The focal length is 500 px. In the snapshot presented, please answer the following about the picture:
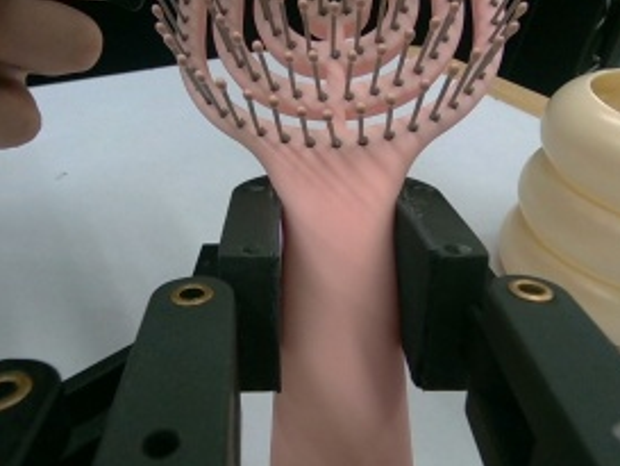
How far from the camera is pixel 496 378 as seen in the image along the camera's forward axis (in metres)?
0.075

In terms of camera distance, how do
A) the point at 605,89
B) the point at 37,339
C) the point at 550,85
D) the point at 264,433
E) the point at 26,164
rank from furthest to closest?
the point at 550,85, the point at 26,164, the point at 605,89, the point at 37,339, the point at 264,433

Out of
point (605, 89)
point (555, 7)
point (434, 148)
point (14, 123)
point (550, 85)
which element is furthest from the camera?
point (550, 85)

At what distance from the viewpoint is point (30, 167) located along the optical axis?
1.023ft

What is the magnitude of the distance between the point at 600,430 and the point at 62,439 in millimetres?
62

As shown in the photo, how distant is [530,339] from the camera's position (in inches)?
2.55

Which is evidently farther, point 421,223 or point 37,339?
point 37,339

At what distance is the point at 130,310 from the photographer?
0.225 metres

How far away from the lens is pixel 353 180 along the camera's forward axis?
0.318 feet

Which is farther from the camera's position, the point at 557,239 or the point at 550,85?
the point at 550,85

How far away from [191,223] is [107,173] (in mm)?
78

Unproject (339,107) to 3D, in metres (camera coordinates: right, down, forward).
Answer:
(0.006, -0.024, 0.095)

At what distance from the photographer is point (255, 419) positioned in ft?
0.616

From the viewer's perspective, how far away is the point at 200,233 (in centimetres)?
27.3

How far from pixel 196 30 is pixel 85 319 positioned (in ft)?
0.548

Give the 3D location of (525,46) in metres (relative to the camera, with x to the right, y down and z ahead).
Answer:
(0.585, -0.507, 1.347)

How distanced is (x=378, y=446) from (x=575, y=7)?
59.32 inches

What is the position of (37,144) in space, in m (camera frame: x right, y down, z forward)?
(-0.189, -0.062, 0.336)

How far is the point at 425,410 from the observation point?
0.644ft

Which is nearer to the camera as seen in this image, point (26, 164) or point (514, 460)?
point (514, 460)

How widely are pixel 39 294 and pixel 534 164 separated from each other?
0.788ft

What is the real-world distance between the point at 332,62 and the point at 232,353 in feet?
0.200

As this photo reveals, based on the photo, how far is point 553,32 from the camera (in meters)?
1.323
